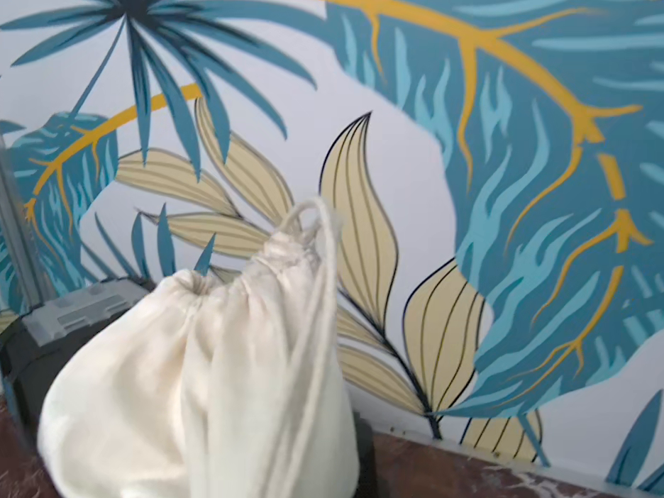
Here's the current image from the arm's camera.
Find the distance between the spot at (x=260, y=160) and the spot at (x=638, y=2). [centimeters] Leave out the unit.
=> 34.0
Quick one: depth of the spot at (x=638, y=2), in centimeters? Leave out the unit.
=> 43.2
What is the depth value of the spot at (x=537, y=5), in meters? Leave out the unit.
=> 0.449
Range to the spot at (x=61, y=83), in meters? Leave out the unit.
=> 0.612
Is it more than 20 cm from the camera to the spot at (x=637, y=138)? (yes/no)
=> Yes
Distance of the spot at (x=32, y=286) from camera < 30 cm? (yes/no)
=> No
